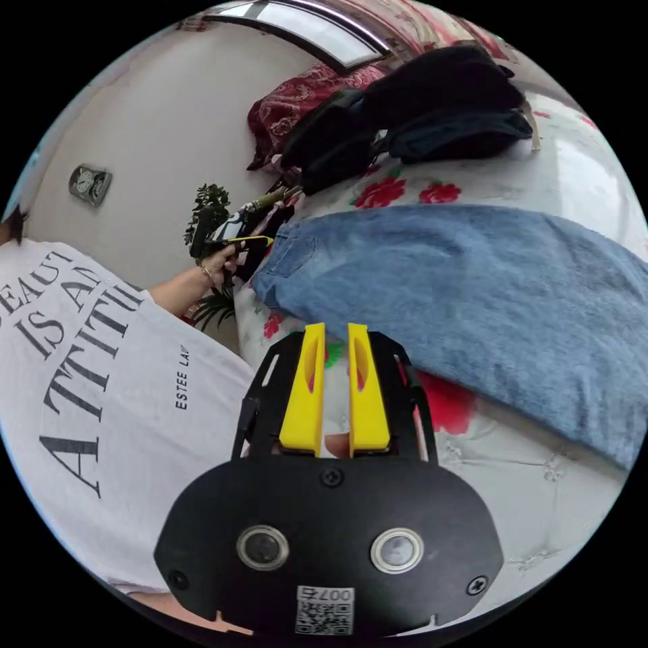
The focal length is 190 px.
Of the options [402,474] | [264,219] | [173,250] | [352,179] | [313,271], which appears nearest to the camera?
[402,474]

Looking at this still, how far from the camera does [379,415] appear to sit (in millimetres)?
66

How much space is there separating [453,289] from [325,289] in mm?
196

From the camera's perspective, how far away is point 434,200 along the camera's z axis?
0.844 feet

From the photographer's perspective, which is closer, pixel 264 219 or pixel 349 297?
pixel 349 297

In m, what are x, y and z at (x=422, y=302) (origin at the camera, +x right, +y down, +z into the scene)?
(0.107, -0.030, 0.192)

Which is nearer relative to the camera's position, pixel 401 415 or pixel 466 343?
pixel 401 415

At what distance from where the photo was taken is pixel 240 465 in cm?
4.6

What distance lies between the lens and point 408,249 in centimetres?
23.0

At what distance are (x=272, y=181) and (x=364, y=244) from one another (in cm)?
146.3

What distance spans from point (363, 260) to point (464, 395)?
0.229 meters

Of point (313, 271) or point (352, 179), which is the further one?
point (352, 179)

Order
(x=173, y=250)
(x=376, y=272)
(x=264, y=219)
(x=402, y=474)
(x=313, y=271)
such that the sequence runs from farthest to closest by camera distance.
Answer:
(x=173, y=250)
(x=264, y=219)
(x=313, y=271)
(x=376, y=272)
(x=402, y=474)

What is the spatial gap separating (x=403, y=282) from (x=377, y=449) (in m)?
0.204

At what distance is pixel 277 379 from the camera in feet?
0.271

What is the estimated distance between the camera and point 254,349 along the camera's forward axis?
1.574 ft

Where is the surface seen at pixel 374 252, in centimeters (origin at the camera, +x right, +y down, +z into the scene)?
(7.5, -11.8, 27.0)

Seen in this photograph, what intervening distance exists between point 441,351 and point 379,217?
0.792ft

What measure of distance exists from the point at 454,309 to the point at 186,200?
67.74 inches

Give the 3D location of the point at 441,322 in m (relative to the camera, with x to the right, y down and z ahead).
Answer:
(0.116, -0.007, 0.169)

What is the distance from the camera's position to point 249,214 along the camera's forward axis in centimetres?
60.5

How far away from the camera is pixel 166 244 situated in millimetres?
1072

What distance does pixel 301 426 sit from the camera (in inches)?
2.53
